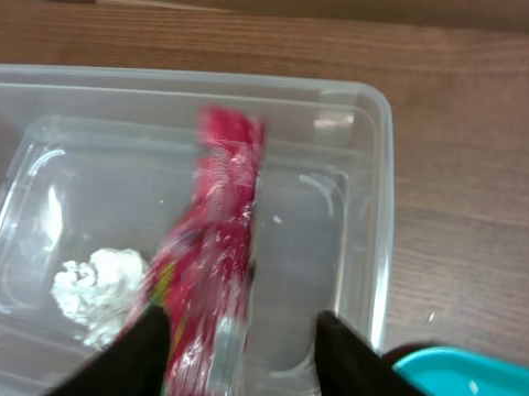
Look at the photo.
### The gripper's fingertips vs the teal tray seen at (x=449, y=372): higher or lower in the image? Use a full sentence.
In the image, the gripper's fingertips appear higher than the teal tray seen at (x=449, y=372).

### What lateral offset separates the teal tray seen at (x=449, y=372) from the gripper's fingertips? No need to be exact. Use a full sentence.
Measured sideways from the fingers, the position of the teal tray seen at (x=449, y=372) is 13 cm to the right.

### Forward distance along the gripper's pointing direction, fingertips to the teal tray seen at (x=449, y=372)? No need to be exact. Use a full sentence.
The remaining forward travel before the fingers are even with the teal tray seen at (x=449, y=372) is 9 cm.

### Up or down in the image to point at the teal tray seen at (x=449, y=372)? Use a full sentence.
Pointing the TCP at the teal tray seen at (x=449, y=372) means moving it in the image down.

